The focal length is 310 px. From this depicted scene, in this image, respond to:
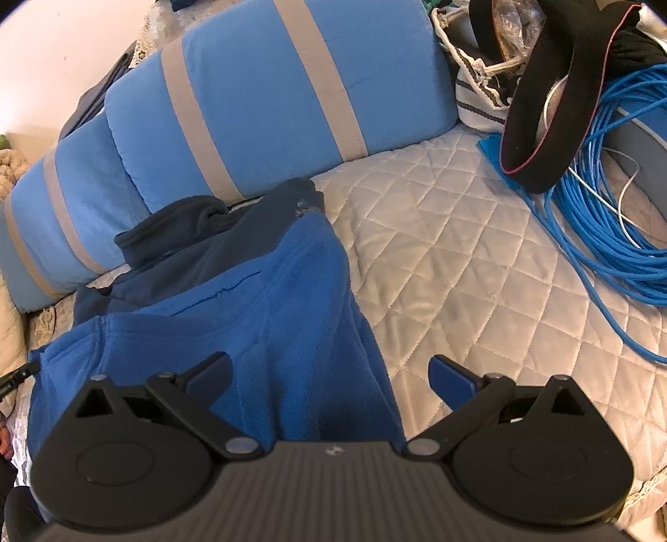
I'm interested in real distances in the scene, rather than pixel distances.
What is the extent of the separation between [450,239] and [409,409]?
0.193 m

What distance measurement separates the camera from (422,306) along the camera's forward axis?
11.47 inches

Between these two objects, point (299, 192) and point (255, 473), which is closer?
point (255, 473)

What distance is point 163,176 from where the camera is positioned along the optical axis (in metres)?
0.485

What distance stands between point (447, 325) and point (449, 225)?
0.434ft

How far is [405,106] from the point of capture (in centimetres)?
42.3

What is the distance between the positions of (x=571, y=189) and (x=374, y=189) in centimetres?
26.7

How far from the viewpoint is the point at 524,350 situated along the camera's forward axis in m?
0.227

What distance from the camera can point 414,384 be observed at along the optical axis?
0.247 m

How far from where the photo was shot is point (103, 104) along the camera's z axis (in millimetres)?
476

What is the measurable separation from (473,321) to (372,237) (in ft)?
0.532

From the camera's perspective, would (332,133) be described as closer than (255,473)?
No

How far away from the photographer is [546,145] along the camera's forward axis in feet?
0.869

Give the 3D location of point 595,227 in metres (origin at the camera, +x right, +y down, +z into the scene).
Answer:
(0.293, -0.058, 0.247)

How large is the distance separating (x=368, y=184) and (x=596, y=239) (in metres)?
0.311

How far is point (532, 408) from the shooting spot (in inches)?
2.59

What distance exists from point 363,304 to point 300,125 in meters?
0.303

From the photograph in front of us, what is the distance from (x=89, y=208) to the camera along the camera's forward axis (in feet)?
1.626

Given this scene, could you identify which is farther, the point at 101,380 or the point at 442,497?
the point at 101,380

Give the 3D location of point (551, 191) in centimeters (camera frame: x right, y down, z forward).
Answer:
(26.3, -10.5, 29.2)

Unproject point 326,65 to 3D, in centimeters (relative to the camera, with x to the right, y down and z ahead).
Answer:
(-0.8, -32.0, 38.4)

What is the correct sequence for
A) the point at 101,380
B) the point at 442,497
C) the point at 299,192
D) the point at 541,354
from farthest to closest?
the point at 299,192 > the point at 541,354 > the point at 101,380 > the point at 442,497

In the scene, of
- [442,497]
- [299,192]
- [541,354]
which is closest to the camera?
[442,497]
